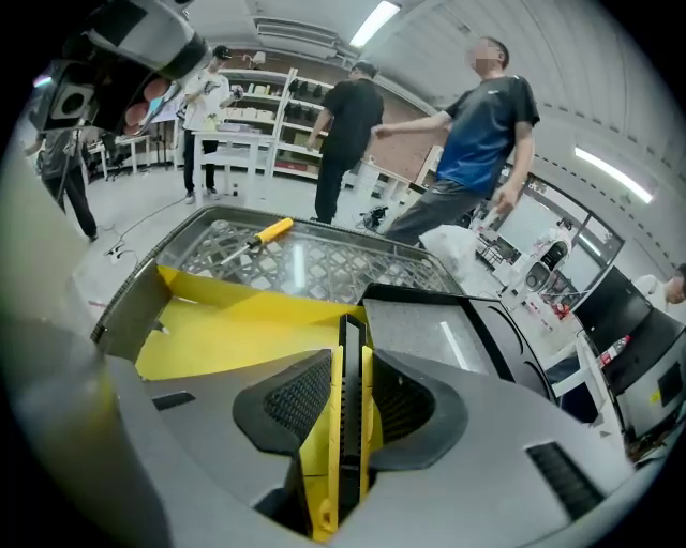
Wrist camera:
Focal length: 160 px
Input: Quick sanity check: the open yellow box at pixel (232, 328) more than 26 cm out from the camera? Yes or no?
Output: no
Input: Camera-to-surface at (284, 161) range? Measure in cm. Use a full sentence.
Output: From where the picture was taken, the surface at (284, 161) is about 271.1 cm away.
Input: How much distance separates the camera from the surface at (355, 280)? Measure in cm. Use a full sentence.
Output: The camera is separated from the surface at (355, 280) by 27.7 cm.
Input: Which has the larger depth value, the surface at (428, 197) or the surface at (497, 269)? Use a full sentence.
Output: Between the surface at (428, 197) and the surface at (497, 269), the greater distance from the camera belongs to the surface at (497, 269).
Input: How far away from the viewer does the surface at (295, 325) sit? Measure in cm. Use a full sentence.
Output: The surface at (295, 325) is at a depth of 16.5 cm.
Input: How far from the camera would you say the surface at (411, 303) is? Measure in cm. Use a full sentence.
Output: The photo places the surface at (411, 303) at a depth of 16.2 cm.
Input: Estimate the camera's range to the surface at (273, 135). Measure in cm. Use a full sentence.
Output: By my estimate, the surface at (273, 135) is 217.6 cm from the camera.
